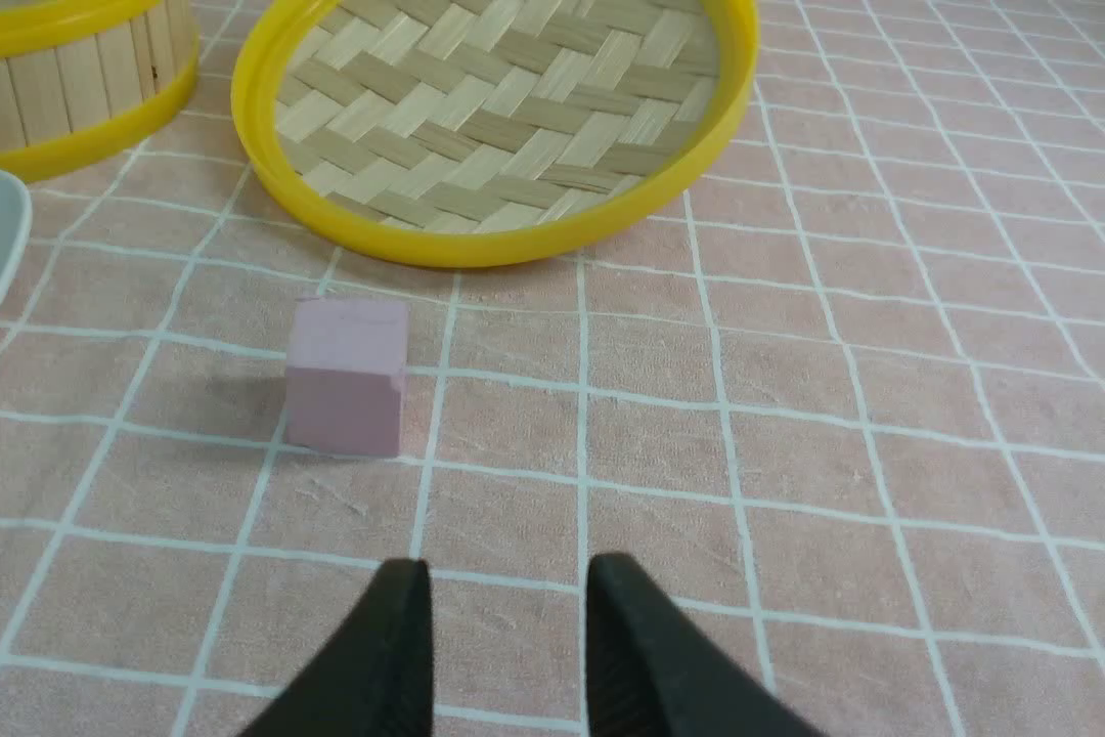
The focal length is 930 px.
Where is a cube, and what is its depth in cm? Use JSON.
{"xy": [346, 374], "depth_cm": 26.2}
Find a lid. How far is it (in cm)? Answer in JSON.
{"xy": [490, 124], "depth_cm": 41.1}
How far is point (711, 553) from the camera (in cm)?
26.8
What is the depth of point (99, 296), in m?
0.328
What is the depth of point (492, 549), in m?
0.262
